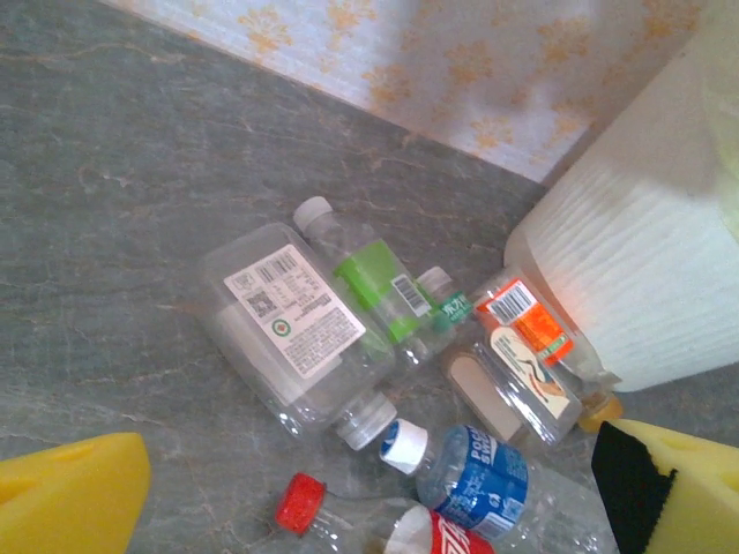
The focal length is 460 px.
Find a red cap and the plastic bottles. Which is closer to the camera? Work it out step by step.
Red cap: pixel (301, 503), depth ≈ 25.0 cm
Plastic bottles: pixel (381, 369), depth ≈ 30.8 cm
Comparison: 25.0 < 30.8
Answer: red cap
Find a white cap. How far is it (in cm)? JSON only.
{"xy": [404, 447], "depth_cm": 29.0}
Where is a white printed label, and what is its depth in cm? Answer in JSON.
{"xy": [288, 330], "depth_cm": 29.5}
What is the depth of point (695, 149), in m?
0.299
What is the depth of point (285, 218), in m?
0.407
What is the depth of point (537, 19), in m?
0.448
